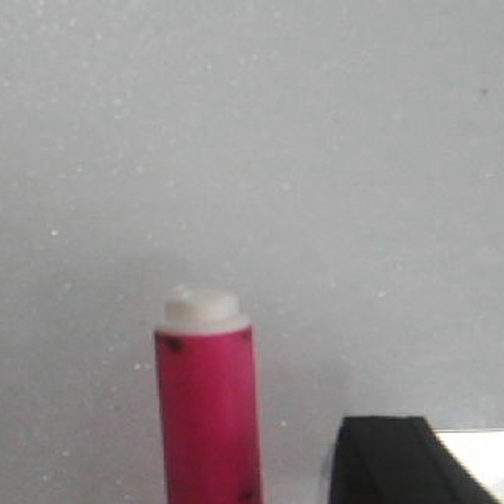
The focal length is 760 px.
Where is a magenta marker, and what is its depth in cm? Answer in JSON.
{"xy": [204, 351], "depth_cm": 11.9}
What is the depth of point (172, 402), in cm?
12.2
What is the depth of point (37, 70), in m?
0.13
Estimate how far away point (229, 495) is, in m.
0.12
